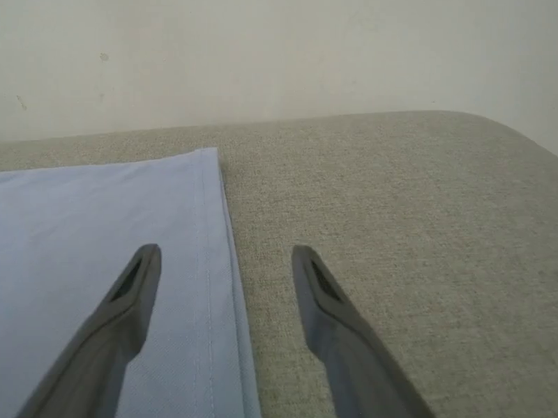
Query: What's the camera's distance to pixel (x=289, y=205)?
A) 22.7 centimetres
B) 32.3 centimetres
C) 46.0 centimetres
D) 65.5 centimetres
Result: A
Query: how far away is pixel (x=231, y=367) from the camera in this shot
A) 14.0 centimetres
B) 24.1 centimetres
C) 41.4 centimetres
Result: A
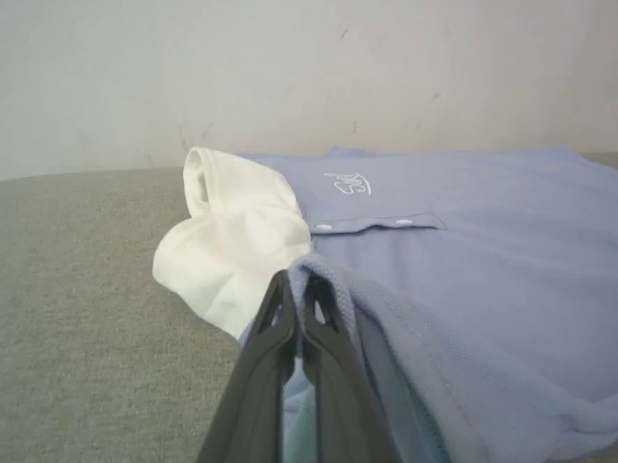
Query: What's the camera's distance to pixel (x=442, y=178)?
A) 133.1 centimetres
B) 260.1 centimetres
C) 68.1 centimetres
D) 34.8 centimetres
Result: D
Query: how far away is pixel (x=526, y=125) from the camera in this shot
A) 16.3 centimetres
B) 30.9 centimetres
C) 58.6 centimetres
D) 111.1 centimetres
Result: C
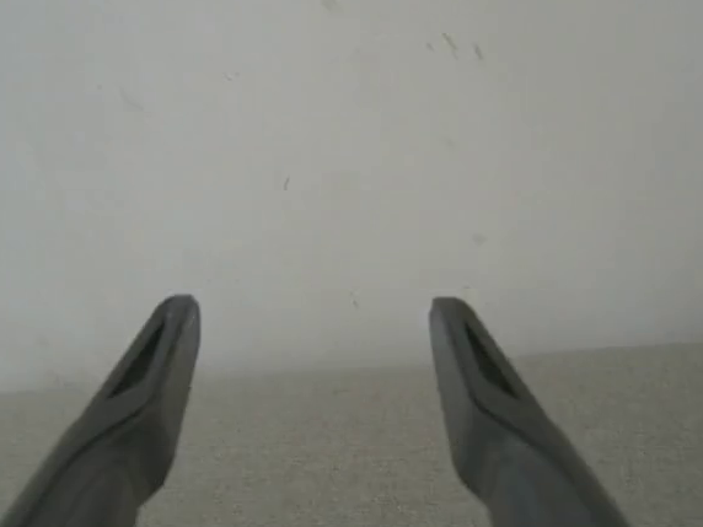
Query: What's the camera's distance to pixel (x=263, y=179)?
A) 53.2 centimetres
B) 172.9 centimetres
C) 29.5 centimetres
D) 95.9 centimetres
Result: A
Query: how far away is pixel (x=70, y=216) from the camera in this shot
A) 60.5 centimetres
B) 41.1 centimetres
Result: A
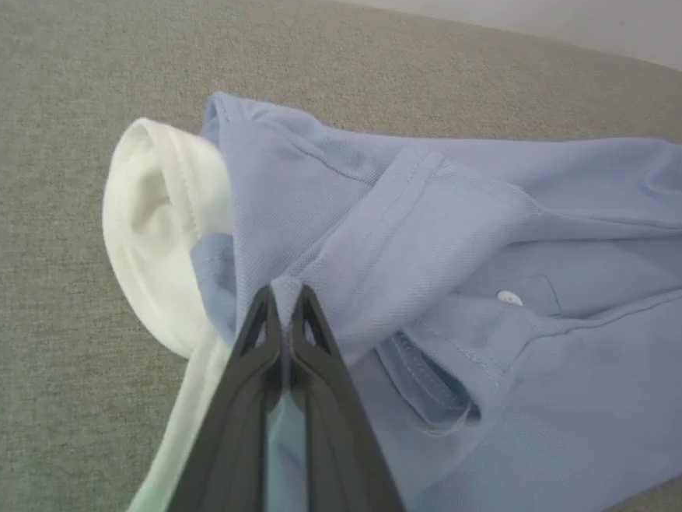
Query: What's the camera's distance to pixel (x=432, y=135)?
A) 6.9 centimetres
B) 13.1 centimetres
C) 47.3 centimetres
D) 24.9 centimetres
Result: D
Query: how far away is pixel (x=285, y=141) from the camera in this shot
A) 8.0 centimetres
B) 16.5 centimetres
C) 70.6 centimetres
D) 34.1 centimetres
Result: B
